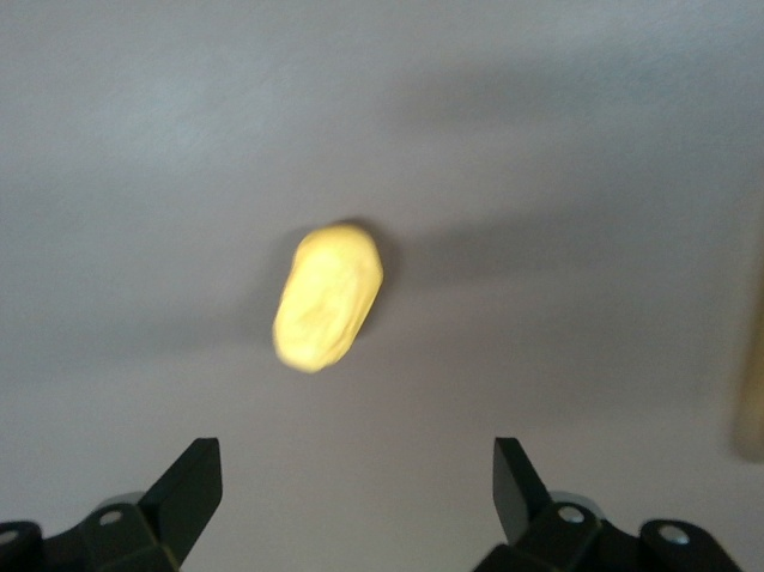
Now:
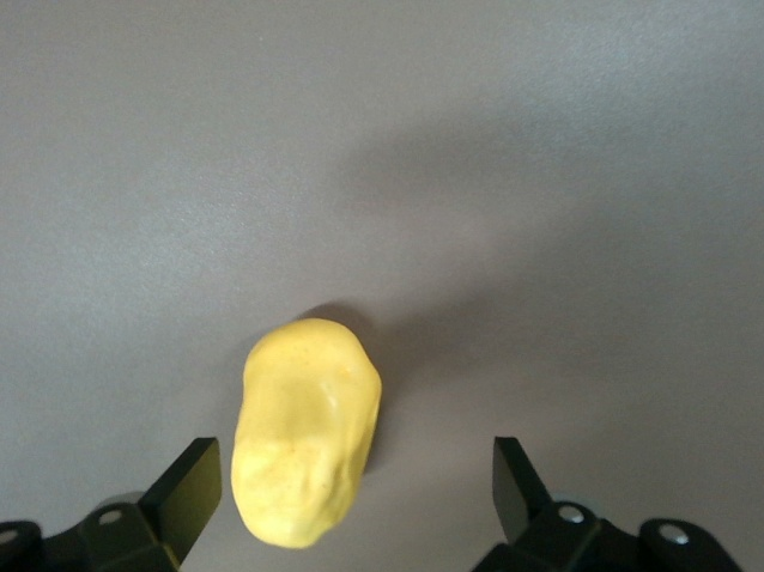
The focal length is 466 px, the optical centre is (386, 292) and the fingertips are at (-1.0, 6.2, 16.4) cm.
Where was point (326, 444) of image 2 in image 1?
[344, 308]
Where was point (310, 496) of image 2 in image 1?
[327, 338]
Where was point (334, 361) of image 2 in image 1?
[362, 260]
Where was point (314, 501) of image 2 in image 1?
[328, 342]
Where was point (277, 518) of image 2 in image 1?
[302, 348]
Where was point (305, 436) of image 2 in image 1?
[332, 301]
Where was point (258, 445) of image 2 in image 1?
[299, 302]
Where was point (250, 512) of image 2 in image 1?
[285, 341]
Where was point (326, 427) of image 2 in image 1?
[346, 298]
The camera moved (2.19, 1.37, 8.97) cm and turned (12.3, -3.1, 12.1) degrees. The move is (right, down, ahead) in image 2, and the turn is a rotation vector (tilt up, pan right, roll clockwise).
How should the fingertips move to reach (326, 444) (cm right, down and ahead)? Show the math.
In image 1: (344, 308)
Lens distortion: small
With the camera's turn undone = (344, 308) rotated by (-12.3, 3.1, -12.1) degrees = (383, 416)
Parallax in x = 383 - 326 = 57 px
Pixels from centre = 383 - 386 = -3 px
Depth = (focal length · move right - pixels from centre · move ahead) / parallax = (466 · 2.19 - (-3) · 8.97) / 57 = (1020.54 - (-26.91)) / 57 = 1047.45 / 57 = 18.4 cm
Right of the camera = (x - centre x) · depth / focal length = (326 - 386) · 18.4 / 466 = -2.4 cm
Down from the camera = (y - centre y) · depth / focal length = (444 - 292) · 18.4 / 466 = 6.0 cm
From the fingertips = (right, down, depth) - fingertips = (-2.4, 6.0, 18.4) - (-1.0, 6.2, 16.4) = (-1.4, -0.2, 2.0) cm
If I closed now, would that point be between the fingertips? no
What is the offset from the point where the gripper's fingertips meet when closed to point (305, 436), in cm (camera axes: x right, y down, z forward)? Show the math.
In image 1: (332, 301)
Lens distortion: small
With the camera's turn undone = (332, 301) rotated by (-12.3, 3.1, -12.1) degrees = (370, 411)
Parallax in x = 370 - 305 = 65 px
Pixels from centre = 370 - 386 = -16 px
Depth = (focal length · move right - pixels from centre · move ahead) / parallax = (466 · 2.19 - (-16) · 8.97) / 65 = (1020.54 - (-143.52)) / 65 = 1164.06 / 65 = 17.9 cm
Right of the camera = (x - centre x) · depth / focal length = (305 - 386) · 17.9 / 466 = -3.1 cm
Down from the camera = (y - centre y) · depth / focal length = (436 - 292) · 17.9 / 466 = 5.5 cm
From the fingertips = (right, down, depth) - fingertips = (-3.1, 5.5, 17.9) - (-1.0, 6.2, 16.4) = (-2.1, -0.7, 1.5) cm
If I closed now, would that point be between the fingertips? maybe
